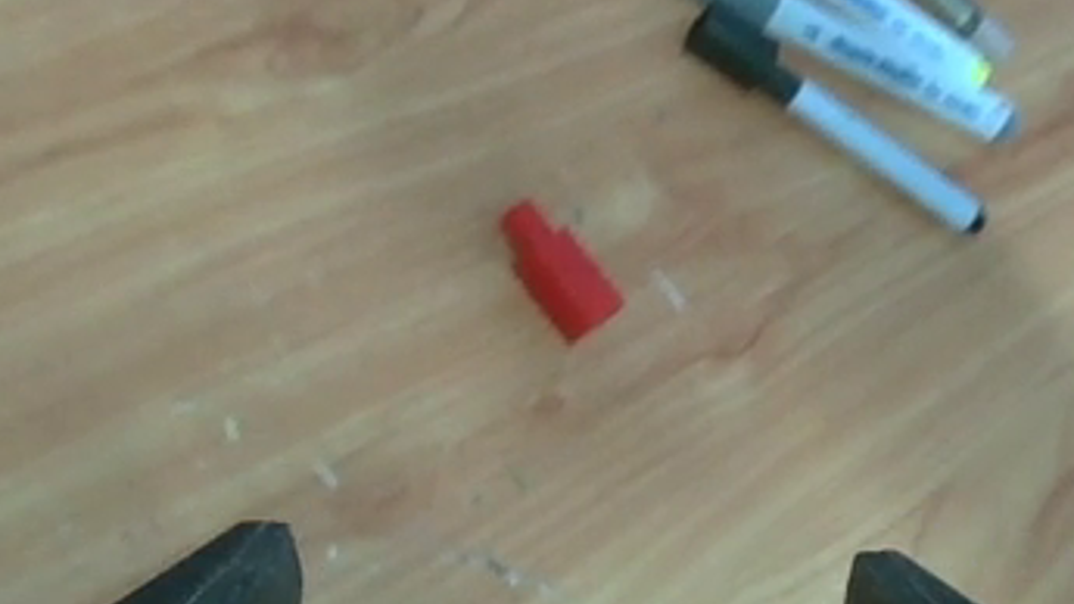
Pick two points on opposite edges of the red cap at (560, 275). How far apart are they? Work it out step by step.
Actual size ≈ 3.3 cm
Edge pixels: (509, 210), (600, 325)
Size in pixels = √((600 − 509)² + (325 − 210)²) = 147 px
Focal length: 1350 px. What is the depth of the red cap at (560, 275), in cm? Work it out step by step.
Depth = focal length × actual size ÷ size in pixels = 1350 × 3.3 ÷ 147 = 30.3 cm
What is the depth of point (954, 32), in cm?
43.3
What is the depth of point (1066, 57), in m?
0.463
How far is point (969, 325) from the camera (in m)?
0.385
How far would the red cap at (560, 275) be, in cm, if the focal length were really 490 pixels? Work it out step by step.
Depth = focal length × actual size ÷ size in pixels = 490 × 3.3 ÷ 147 = 11.0 cm
